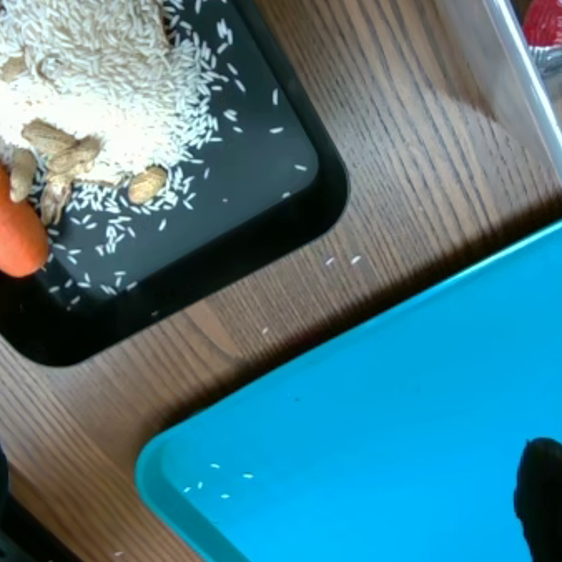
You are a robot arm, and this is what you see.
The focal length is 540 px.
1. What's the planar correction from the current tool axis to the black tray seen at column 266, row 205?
0.1 inches to the right; 0.9 inches down
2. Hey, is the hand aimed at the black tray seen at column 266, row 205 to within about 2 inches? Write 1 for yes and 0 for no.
1
